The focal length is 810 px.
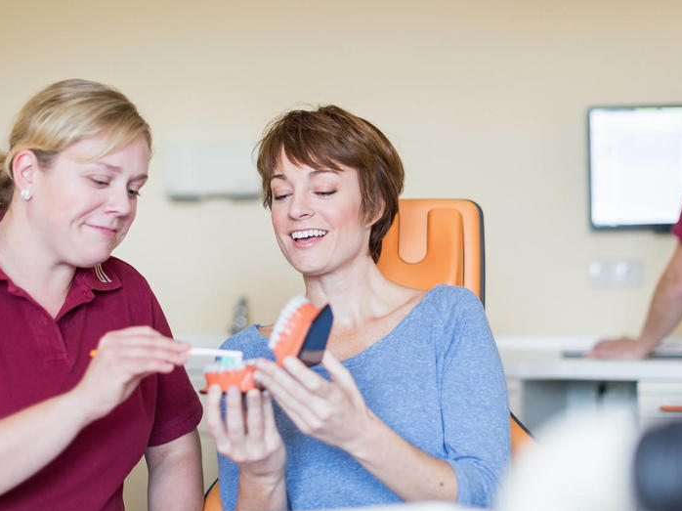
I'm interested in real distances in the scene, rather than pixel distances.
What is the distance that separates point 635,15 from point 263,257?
160 centimetres

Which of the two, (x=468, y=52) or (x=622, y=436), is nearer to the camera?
(x=622, y=436)

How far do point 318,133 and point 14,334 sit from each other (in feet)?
2.15

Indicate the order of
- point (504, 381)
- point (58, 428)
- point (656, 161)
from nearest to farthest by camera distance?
point (58, 428) → point (504, 381) → point (656, 161)

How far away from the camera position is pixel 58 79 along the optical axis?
10.3 feet

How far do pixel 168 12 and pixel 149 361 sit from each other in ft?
7.61

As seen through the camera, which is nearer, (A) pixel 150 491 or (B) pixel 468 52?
(A) pixel 150 491

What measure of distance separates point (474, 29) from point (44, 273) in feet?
6.79

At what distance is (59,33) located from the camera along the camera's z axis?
10.4ft

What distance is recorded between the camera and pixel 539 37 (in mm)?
2905

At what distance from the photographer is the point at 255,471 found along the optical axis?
4.17 ft

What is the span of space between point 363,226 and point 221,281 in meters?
1.53

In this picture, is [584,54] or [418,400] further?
[584,54]

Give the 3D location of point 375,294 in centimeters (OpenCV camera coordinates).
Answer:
(7, 8, 162)

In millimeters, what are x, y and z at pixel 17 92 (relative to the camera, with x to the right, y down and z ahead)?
(-1262, -636, 3185)

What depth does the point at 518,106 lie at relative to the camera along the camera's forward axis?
2.92 metres

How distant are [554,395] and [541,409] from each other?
124 millimetres

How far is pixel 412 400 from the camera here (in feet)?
4.65

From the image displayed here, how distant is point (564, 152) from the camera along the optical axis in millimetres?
2889

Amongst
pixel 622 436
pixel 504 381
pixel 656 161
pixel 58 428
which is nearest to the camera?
pixel 622 436

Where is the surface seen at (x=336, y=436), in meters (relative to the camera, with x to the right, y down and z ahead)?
(-0.01, 0.25, 1.11)

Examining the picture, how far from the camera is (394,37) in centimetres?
298

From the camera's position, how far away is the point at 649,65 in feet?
9.35
